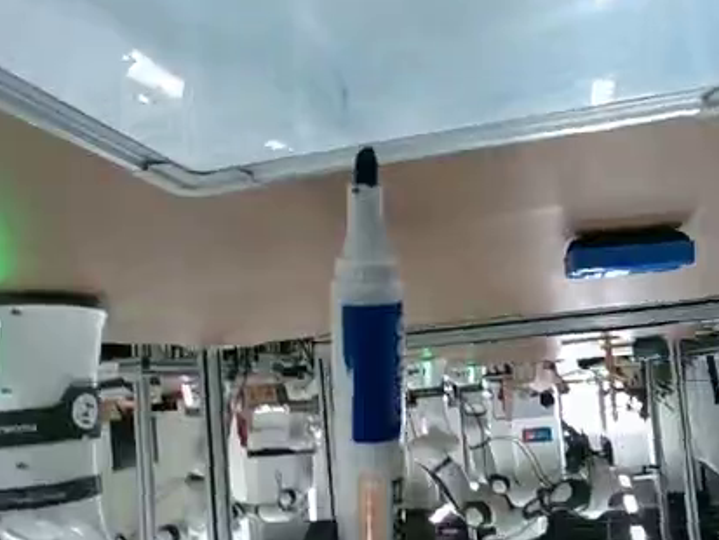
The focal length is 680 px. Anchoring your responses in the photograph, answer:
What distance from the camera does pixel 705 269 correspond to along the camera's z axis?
839 mm

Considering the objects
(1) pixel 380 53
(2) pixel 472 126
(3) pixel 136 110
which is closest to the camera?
(1) pixel 380 53

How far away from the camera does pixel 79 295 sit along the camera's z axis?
71.7cm

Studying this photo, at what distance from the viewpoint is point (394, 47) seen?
0.235 meters

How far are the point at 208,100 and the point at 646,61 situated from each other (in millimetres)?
164

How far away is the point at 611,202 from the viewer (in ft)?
1.592

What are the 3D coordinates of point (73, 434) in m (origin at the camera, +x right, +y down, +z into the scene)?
(-0.289, 0.168, 0.692)

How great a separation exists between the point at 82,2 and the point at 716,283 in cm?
99.8

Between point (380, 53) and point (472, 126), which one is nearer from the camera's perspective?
point (380, 53)

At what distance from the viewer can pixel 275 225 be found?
1.567 feet

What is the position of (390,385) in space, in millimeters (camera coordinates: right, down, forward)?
(6, 23, 130)

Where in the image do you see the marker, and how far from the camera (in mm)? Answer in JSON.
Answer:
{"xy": [366, 431], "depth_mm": 130}

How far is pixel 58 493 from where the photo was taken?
2.197 feet

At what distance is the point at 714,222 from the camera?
0.566 meters

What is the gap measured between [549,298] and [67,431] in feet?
2.205

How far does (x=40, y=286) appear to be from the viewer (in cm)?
65.7

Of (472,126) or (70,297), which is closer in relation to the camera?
(472,126)

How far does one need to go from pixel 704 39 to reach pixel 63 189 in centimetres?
31.9
